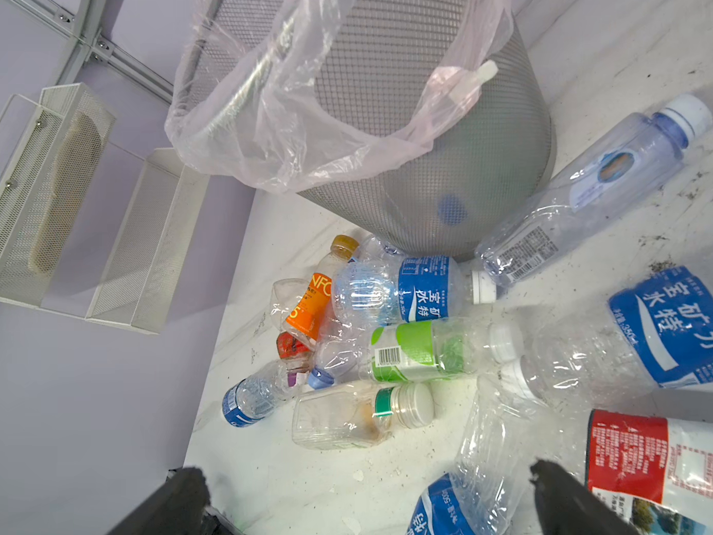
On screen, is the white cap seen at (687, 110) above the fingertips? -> Yes
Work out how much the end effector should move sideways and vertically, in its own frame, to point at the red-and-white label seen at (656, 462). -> Right 6.7 inches; down 3.5 inches
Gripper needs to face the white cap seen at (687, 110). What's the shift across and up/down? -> Right 9.2 inches; up 3.1 inches
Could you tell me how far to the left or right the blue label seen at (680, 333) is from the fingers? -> Right 7.2 inches
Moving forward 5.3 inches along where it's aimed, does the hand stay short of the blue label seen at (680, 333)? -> No
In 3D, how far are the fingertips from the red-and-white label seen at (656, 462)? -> 8.1 inches
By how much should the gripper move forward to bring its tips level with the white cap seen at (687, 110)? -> 8.2 inches
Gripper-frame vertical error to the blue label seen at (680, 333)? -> Down 1.0 inches
